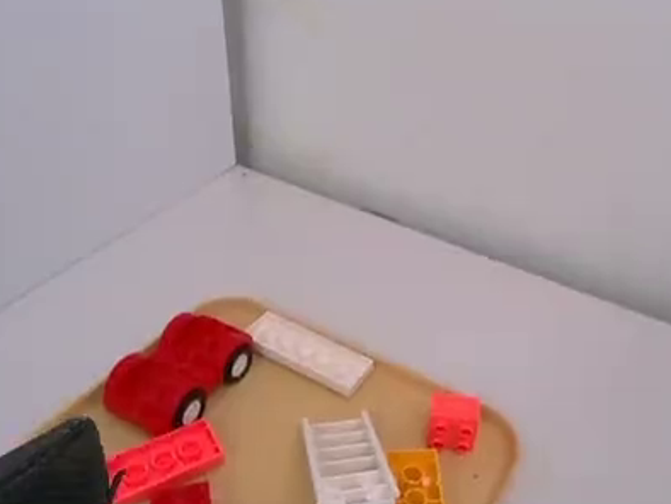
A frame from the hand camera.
Operator: How far left/right must the TCP travel to sit in line with the tan parts tray at (264, 448)? (Unit: m)
Robot: 0.105 meters left.
Operator: How far ahead of your fingertips is the tan parts tray at (264, 448), counting only the way the gripper faces? (Unit: m)
Robot: 0.243 meters.
